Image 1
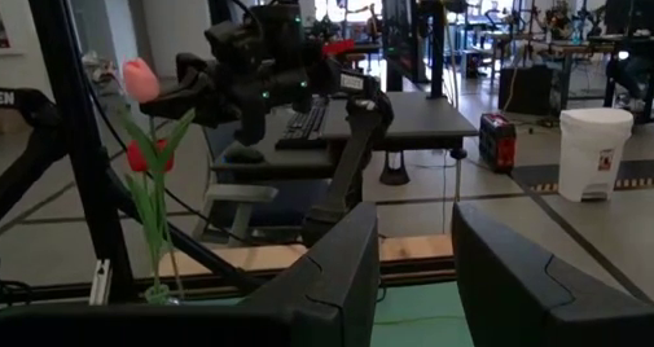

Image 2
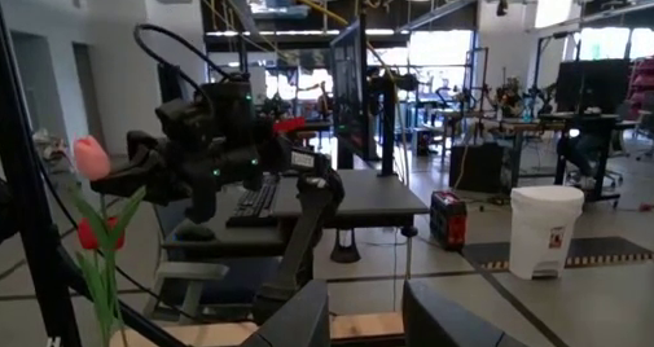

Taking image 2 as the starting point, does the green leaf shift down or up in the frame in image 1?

up

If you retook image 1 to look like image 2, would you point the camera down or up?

up

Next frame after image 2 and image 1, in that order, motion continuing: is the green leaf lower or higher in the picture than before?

higher

